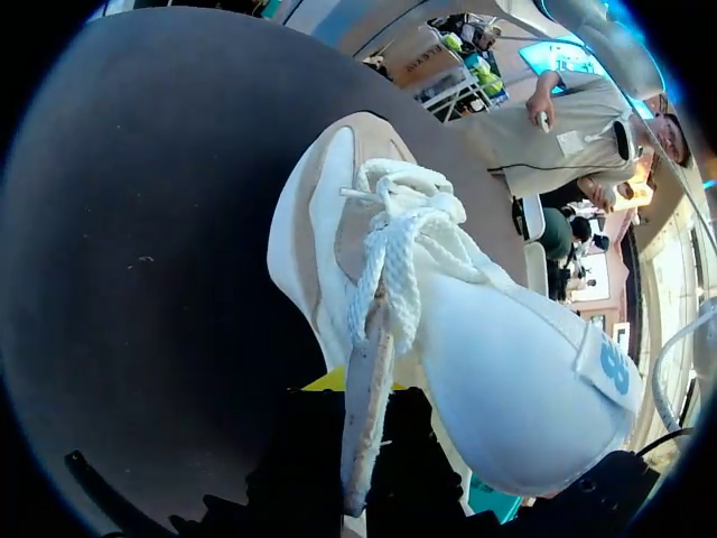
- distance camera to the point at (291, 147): 176 millimeters
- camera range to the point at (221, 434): 115 millimeters
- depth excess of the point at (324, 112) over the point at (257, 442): 72 millimeters
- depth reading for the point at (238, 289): 141 millimeters
